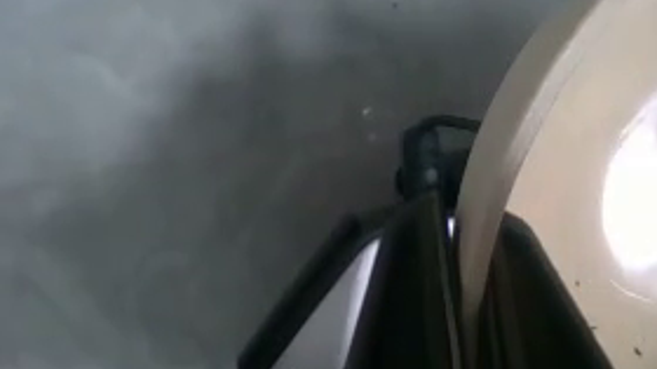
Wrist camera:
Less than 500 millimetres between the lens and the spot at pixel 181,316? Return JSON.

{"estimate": false}

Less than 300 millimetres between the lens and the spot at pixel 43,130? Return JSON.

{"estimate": false}

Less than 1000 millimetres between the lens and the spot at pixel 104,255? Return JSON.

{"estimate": true}

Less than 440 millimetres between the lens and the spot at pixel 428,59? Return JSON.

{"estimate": false}

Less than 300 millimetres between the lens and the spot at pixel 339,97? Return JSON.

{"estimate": false}

